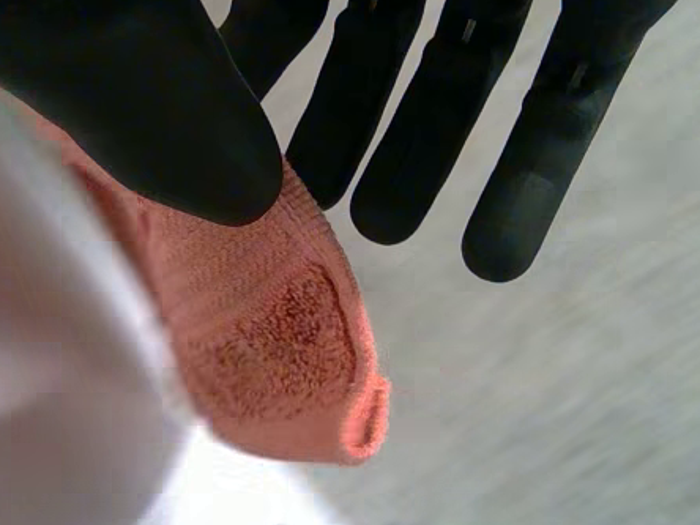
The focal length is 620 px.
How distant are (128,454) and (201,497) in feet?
0.213

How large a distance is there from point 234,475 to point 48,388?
0.170 m

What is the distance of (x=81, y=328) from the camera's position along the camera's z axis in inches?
17.10

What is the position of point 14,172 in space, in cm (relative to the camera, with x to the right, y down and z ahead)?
(-28.2, -7.6, 50.4)

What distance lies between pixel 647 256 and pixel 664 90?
12.8cm

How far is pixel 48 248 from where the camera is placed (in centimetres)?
47.2

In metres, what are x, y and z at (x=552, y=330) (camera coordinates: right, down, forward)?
(0.166, 0.056, 0.523)

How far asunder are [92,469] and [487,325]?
326 millimetres

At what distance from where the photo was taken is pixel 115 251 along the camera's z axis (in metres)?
0.554

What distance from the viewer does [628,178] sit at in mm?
501

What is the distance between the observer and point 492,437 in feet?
1.777

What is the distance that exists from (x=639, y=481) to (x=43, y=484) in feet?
1.523

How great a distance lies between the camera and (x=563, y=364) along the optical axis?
52.7cm

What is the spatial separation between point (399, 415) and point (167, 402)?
20.1cm

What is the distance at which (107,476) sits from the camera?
0.355m

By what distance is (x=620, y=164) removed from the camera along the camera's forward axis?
0.500 meters

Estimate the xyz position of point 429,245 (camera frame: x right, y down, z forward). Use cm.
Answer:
(6.5, -1.4, 52.3)

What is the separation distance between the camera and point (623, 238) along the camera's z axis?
0.508 m
